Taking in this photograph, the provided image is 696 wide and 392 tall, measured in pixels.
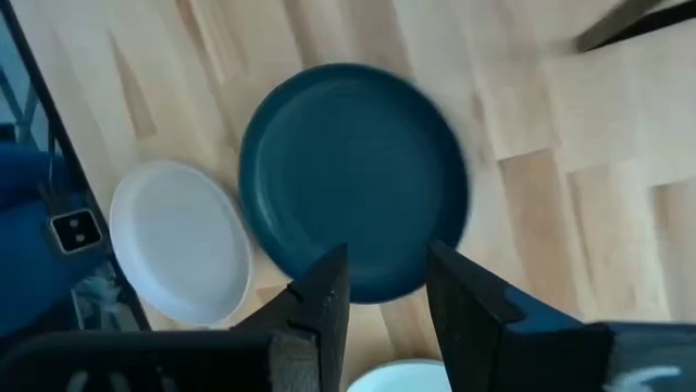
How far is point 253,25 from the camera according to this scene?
1.012 feet

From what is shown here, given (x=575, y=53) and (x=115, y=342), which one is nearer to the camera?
(x=115, y=342)

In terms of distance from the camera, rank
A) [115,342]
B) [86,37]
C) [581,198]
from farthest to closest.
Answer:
1. [86,37]
2. [581,198]
3. [115,342]

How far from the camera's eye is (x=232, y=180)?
35.5 cm

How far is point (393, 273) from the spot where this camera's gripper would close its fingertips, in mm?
202

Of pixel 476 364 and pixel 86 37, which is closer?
pixel 476 364

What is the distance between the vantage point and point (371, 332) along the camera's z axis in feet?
1.14

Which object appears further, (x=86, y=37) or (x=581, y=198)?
(x=86, y=37)

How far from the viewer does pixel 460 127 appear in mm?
276

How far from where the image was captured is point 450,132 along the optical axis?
25.1cm

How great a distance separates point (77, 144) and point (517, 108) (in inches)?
18.65

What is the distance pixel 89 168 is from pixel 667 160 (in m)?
0.56

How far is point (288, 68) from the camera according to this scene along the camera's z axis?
0.31 metres

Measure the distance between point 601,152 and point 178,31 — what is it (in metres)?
0.38

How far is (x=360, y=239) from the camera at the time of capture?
0.32 meters

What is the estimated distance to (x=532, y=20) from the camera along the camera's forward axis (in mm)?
243

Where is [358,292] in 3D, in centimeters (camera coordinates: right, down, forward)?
(0.3, 8.4, 31.2)

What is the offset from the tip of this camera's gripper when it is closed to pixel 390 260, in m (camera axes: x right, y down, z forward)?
(0.021, 0.037, 0.199)

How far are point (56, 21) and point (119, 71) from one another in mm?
96

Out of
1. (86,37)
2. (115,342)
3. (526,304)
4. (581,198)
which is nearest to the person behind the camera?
(115,342)

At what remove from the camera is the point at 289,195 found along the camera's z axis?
32.7 centimetres

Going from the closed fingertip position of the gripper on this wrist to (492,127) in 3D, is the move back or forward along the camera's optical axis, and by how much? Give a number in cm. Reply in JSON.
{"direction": "forward", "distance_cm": 15.9}

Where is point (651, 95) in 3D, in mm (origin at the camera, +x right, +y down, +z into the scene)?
(197, -67, 232)

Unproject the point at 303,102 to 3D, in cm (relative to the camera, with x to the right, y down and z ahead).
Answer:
(-4.3, -7.8, 29.4)

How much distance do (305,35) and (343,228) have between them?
0.554ft

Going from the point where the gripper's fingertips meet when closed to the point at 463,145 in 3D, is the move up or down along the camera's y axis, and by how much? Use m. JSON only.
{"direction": "up", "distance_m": 0.059}

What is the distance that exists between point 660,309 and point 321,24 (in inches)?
13.49
